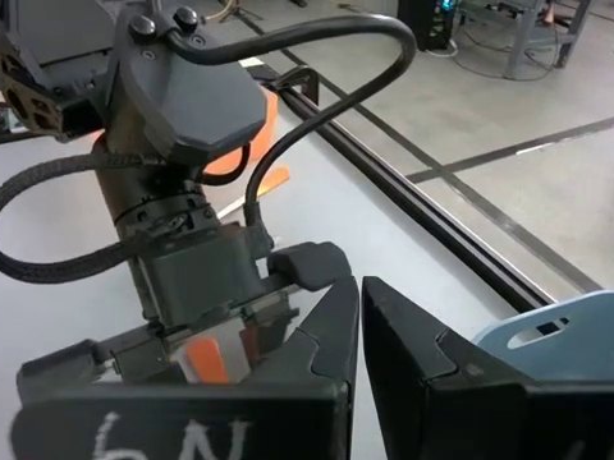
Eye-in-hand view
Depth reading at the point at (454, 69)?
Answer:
2.936 metres.
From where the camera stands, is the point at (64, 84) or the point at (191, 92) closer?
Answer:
The point at (191, 92).
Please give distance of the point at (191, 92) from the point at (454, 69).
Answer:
3.193 metres.
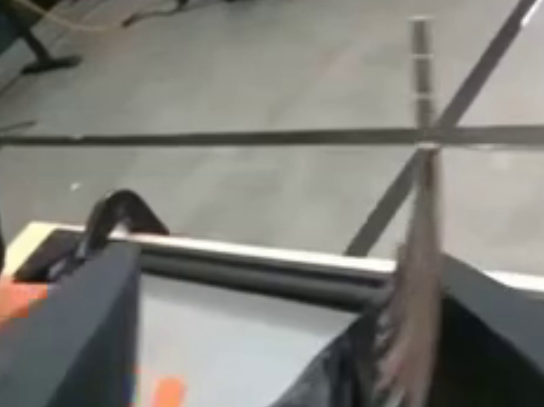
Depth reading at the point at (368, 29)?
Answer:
2.721 metres.
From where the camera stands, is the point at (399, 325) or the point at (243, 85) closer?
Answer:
The point at (399, 325).
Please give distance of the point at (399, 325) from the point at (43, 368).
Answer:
0.047 metres.
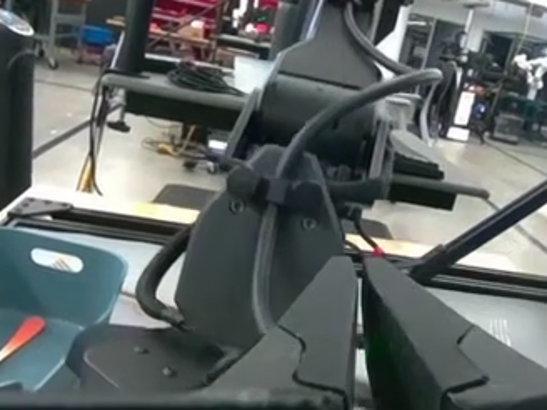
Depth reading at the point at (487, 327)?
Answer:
0.626 metres.
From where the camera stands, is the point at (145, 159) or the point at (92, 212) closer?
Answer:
The point at (92, 212).
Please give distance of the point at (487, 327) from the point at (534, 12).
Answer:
4.985 metres.
